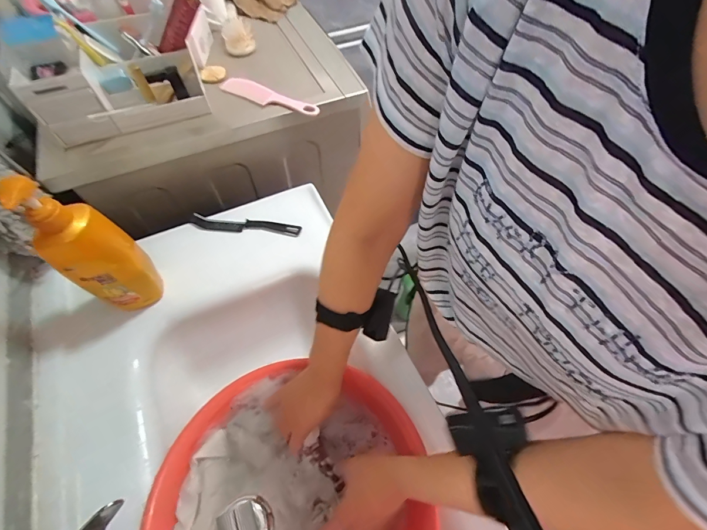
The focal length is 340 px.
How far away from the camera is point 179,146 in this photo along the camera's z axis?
0.59 metres

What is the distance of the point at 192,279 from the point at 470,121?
0.55 metres

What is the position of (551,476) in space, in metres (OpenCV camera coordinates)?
(0.161, 0.172, 0.276)

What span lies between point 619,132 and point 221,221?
62.1 centimetres

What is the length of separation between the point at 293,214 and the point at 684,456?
604 mm

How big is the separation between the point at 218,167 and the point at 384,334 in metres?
0.46

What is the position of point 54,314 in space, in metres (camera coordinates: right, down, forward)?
(-0.474, 0.079, 0.538)

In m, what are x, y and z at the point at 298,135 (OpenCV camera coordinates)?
(-0.112, -0.263, 0.691)

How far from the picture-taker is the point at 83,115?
55.7cm

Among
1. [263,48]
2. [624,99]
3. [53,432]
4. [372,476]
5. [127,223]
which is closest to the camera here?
[624,99]

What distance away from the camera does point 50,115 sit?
1.751 ft

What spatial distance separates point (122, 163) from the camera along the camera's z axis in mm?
586

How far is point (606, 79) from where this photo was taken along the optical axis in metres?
0.16

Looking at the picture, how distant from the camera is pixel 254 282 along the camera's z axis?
62.1 cm

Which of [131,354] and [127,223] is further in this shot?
[127,223]

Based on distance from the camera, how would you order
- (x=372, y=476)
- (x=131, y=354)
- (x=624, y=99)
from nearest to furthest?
(x=624, y=99), (x=372, y=476), (x=131, y=354)

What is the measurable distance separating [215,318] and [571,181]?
0.56m

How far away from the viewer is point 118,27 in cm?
57.8

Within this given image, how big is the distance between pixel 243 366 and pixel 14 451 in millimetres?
304

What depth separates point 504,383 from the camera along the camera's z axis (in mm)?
414

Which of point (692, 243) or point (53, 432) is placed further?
point (53, 432)

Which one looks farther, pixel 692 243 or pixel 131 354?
pixel 131 354

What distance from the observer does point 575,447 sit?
0.935ft
